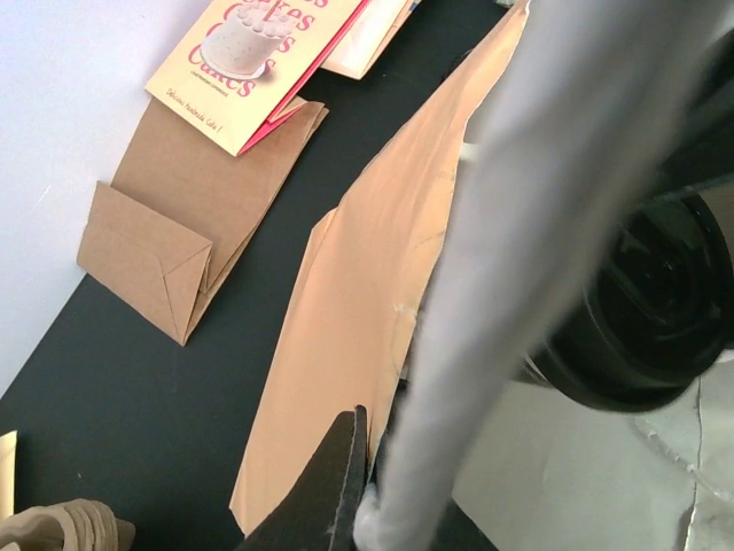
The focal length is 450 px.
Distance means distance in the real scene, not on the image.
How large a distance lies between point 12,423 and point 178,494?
28.9cm

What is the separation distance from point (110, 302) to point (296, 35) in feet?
1.269

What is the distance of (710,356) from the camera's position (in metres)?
0.140

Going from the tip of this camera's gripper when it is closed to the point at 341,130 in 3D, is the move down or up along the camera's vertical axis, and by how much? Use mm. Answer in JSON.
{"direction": "up", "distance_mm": 195}

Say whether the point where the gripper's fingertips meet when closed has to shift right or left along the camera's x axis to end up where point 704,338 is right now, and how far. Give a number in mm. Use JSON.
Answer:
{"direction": "right", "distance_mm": 107}

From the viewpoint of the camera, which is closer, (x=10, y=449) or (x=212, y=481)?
(x=212, y=481)

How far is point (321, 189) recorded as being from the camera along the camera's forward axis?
1.551 ft

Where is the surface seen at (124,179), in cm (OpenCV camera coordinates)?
(-31.9, -12.9, 58.2)

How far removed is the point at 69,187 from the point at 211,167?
0.192 metres

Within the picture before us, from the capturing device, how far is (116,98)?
55.9 cm

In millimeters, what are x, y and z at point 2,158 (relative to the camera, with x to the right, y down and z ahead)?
(-405, -132, 492)

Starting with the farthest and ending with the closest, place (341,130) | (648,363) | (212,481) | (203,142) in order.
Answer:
1. (203,142)
2. (341,130)
3. (212,481)
4. (648,363)

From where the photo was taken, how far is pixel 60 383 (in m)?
0.528

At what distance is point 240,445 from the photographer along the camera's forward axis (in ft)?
1.321

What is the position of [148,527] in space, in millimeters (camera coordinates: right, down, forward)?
(-203, 229, 410)

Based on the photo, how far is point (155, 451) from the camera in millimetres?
437

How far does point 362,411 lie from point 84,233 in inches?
24.76

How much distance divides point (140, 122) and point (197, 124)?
0.122 m

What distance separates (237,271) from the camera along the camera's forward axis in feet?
1.571

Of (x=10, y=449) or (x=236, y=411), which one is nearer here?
(x=236, y=411)

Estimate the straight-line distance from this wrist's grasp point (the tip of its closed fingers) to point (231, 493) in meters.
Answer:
0.351

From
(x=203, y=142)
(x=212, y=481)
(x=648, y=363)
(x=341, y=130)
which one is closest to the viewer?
(x=648, y=363)

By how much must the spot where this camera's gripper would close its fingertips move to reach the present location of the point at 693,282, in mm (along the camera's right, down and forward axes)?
(106, -32, 51)

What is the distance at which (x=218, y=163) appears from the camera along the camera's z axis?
52.5cm

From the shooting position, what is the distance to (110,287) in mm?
546

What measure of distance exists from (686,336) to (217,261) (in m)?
0.430
